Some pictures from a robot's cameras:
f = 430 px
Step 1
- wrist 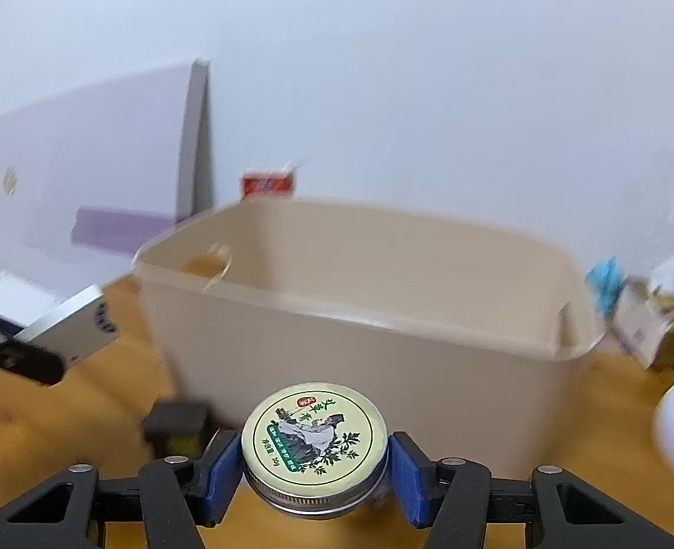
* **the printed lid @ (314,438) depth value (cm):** 12.0
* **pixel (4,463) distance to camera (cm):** 23.3
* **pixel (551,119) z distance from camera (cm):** 52.7
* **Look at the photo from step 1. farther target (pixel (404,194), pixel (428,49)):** pixel (404,194)
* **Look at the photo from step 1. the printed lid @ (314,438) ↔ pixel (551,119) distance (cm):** 57.1
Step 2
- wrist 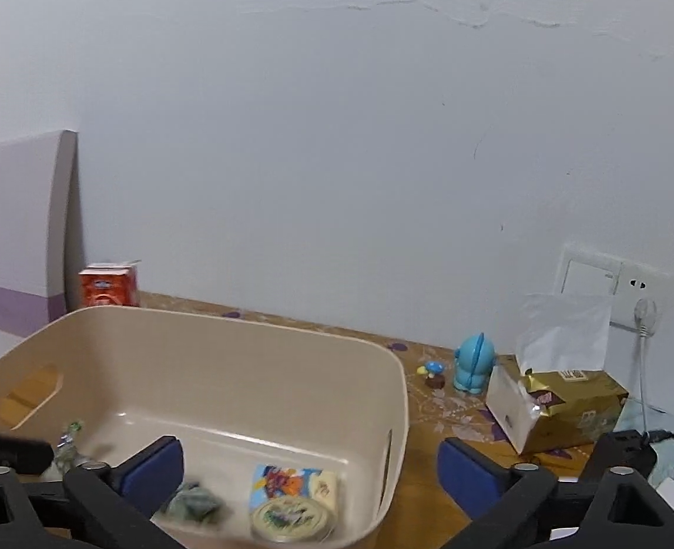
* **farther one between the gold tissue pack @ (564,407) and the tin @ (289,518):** gold tissue pack
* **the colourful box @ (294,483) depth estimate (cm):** 30.2
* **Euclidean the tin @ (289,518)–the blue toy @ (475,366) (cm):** 30.0
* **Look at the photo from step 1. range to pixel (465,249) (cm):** 37.6
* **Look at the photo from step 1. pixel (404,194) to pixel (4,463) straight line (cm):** 60.9
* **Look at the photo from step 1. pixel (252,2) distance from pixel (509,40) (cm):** 42.2
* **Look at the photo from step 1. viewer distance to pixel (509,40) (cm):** 51.3
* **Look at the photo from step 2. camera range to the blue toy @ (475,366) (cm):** 47.7
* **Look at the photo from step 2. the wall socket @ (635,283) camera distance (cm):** 49.4
